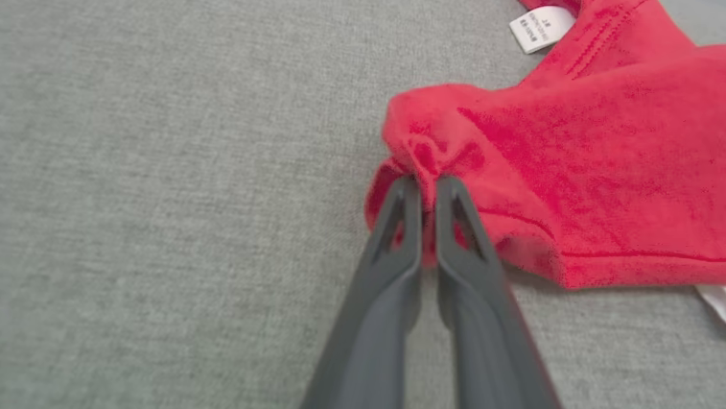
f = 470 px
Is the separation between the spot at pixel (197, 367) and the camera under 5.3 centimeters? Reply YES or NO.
NO
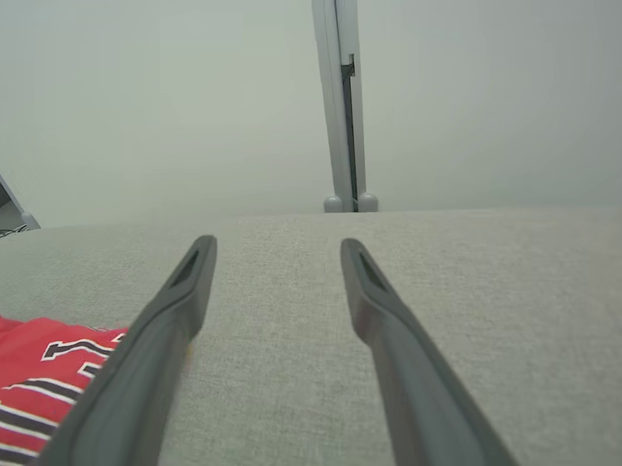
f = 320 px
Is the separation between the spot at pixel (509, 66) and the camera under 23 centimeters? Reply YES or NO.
NO
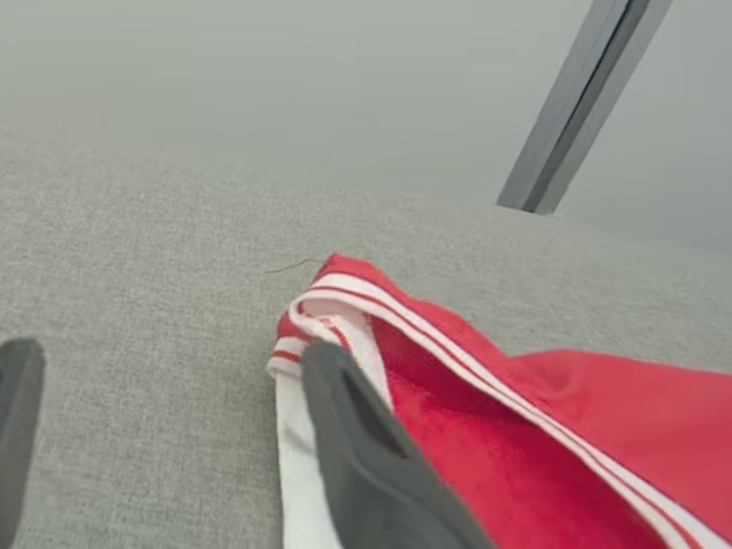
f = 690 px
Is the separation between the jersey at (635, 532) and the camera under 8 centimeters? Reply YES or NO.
NO
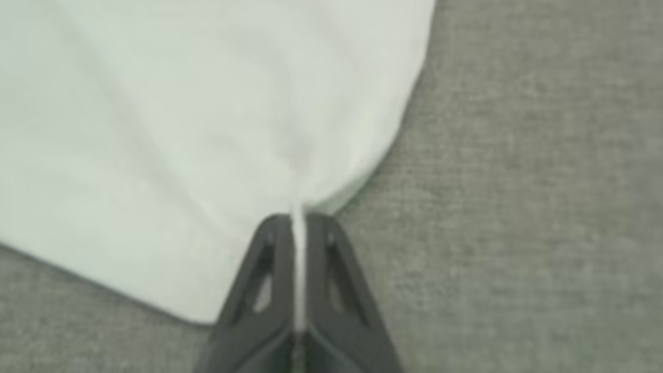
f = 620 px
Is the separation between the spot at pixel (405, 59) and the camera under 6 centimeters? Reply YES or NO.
NO
